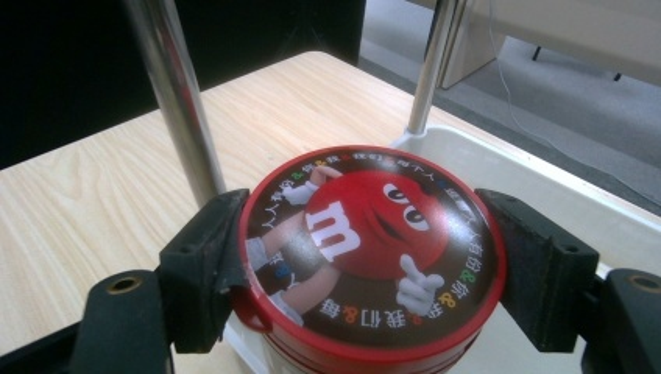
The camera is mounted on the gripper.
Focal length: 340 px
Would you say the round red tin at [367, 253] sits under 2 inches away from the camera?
No
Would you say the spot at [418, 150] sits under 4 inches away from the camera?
No
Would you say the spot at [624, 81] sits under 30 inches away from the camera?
No
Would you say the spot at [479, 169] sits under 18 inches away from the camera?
Yes
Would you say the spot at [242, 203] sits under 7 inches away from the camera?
Yes
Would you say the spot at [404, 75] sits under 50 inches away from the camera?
No
